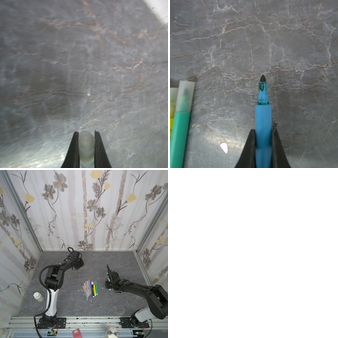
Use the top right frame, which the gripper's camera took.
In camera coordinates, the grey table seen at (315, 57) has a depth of four inches.
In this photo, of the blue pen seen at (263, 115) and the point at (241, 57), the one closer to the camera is the blue pen seen at (263, 115).
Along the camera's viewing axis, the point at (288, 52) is four inches out.
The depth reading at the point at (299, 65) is four inches.
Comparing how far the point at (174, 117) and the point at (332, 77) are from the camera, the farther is the point at (174, 117).
